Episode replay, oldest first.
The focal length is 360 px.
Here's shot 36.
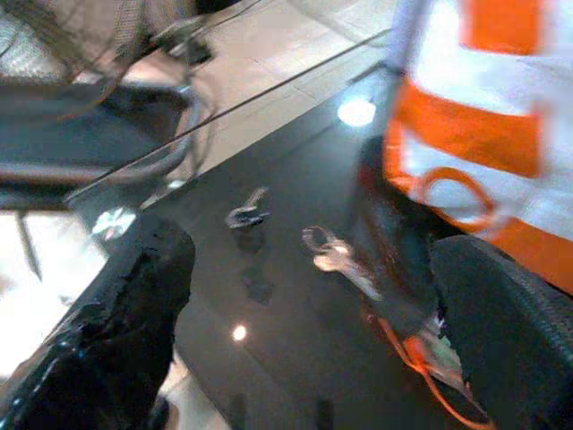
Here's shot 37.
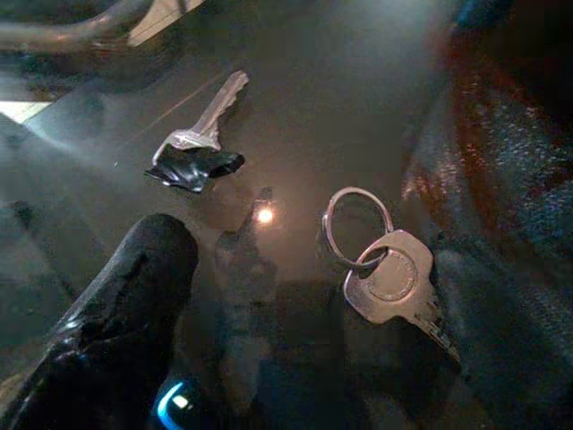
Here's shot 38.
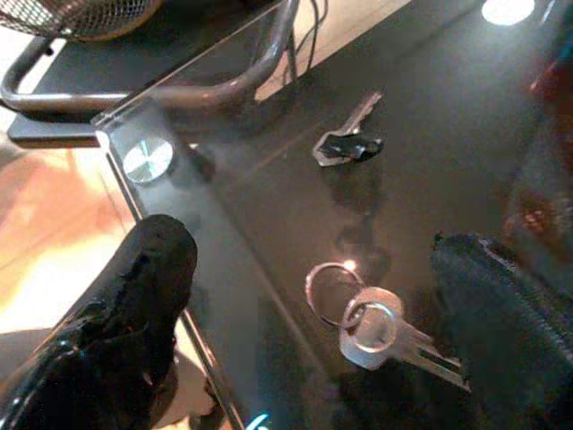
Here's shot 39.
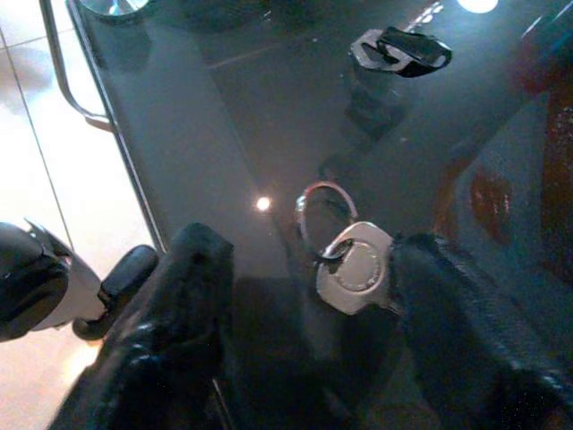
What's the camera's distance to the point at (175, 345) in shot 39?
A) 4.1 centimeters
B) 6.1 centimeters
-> B)
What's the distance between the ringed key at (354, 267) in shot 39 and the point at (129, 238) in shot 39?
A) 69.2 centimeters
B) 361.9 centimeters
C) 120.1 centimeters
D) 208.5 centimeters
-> A)
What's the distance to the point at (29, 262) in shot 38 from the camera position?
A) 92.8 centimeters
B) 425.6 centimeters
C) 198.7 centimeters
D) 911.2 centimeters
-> A)
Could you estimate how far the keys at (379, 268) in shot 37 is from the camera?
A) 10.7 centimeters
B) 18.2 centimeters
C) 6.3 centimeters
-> A)
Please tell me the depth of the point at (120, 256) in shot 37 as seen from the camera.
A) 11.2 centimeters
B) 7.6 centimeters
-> B)
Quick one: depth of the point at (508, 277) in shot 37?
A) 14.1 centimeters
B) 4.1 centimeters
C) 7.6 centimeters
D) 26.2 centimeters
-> C)
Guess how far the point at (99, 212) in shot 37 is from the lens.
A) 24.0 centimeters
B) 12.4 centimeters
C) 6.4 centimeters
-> B)
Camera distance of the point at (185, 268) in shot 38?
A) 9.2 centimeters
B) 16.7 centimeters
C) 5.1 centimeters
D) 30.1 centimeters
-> A)
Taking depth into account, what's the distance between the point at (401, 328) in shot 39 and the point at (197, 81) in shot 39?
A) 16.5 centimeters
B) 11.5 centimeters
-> B)
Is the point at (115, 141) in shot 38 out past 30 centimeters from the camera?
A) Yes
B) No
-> B)
